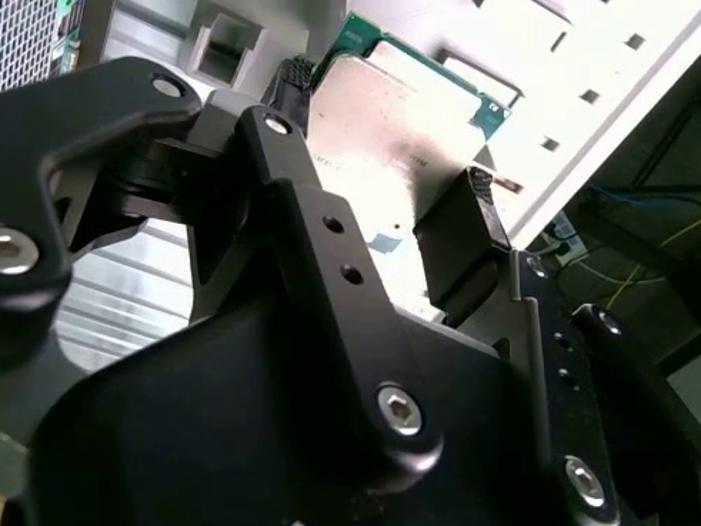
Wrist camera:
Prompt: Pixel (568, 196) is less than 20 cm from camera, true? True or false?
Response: False

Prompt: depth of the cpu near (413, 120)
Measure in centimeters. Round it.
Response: 15 cm

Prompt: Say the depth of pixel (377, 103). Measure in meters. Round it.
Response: 0.15 m

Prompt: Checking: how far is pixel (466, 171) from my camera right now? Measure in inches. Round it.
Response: 6 in

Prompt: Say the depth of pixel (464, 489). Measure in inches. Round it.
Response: 3 in

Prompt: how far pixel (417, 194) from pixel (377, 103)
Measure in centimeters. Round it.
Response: 3 cm

